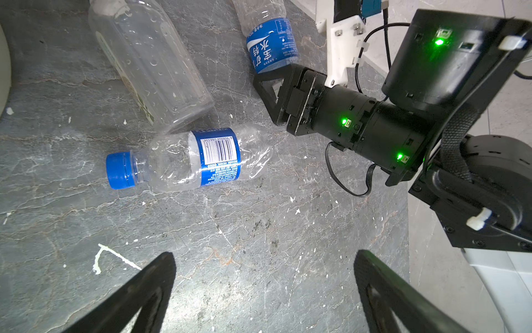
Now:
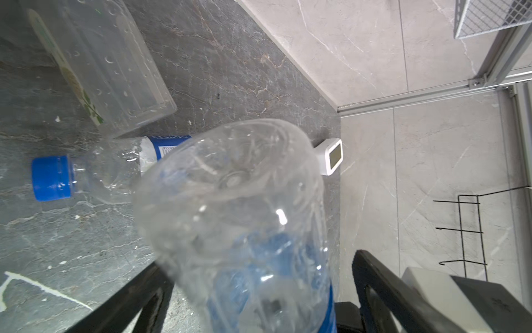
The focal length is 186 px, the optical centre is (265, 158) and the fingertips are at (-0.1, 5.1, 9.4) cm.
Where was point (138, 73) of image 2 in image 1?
[179, 72]
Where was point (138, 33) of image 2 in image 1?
[177, 35]
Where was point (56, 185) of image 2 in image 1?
[123, 176]
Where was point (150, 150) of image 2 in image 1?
[193, 143]
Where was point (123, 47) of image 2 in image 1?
[164, 49]
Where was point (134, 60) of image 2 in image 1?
[174, 60]
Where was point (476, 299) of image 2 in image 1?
out of view
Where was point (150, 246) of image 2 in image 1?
[201, 232]
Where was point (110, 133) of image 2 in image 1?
[161, 129]
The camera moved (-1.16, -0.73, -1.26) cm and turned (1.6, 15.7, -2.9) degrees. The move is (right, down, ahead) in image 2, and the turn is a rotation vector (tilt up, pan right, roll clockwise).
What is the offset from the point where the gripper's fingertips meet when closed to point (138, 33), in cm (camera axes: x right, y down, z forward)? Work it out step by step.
Same point in image 1: (177, 35)
Lens distortion: small
Without the rotation = (177, 35) rotated by (-1.6, -15.7, 2.9) degrees = (114, 14)
Shift in x = 114 − 138 = -24 px
Pixels from centre = 114 − 265 = -151 px
Depth = (focal length × move right − pixels from centre × move ahead) / shift = (186 × (-1.16) − (-151) × (-1.26)) / (-24) = (-215.76 − 190.26) / (-24) = -406.02 / (-24) = 16.9 cm
Right of the camera ≈ -11.6 cm
Down from the camera ≈ -10.5 cm
From the fingertips = (right, down, depth) − fingertips = (-11.6, -10.5, 16.9) − (-0.1, 5.1, 9.4) = (-11.5, -15.6, 7.5) cm
Between the fingers? no
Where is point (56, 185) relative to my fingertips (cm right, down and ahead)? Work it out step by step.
Same point in image 1: (123, 176)
Lens distortion: small
Without the rotation = (123, 176) rotated by (-1.6, -15.7, 2.9) degrees = (16, 177)
Shift in x = 16 − 56 = -40 px
Pixels from centre = 16 − 265 = -249 px
Depth = (focal length × move right − pixels from centre × move ahead) / shift = (186 × (-1.16) − (-249) × (-1.26)) / (-40) = (-215.76 − 313.74) / (-40) = -529.5 / (-40) = 13.2 cm
Right of the camera = (x − centre x) × depth / focal length = (56 − 265) × 13.2 / 186 = -14.8 cm
Down from the camera = (y − centre y) × depth / focal length = (185 − 158) × 13.2 / 186 = 1.9 cm
From the fingertips = (right, down, depth) − fingertips = (-14.8, 1.9, 13.2) − (-0.1, 5.1, 9.4) = (-14.7, -3.2, 3.8) cm
Between the fingers? no
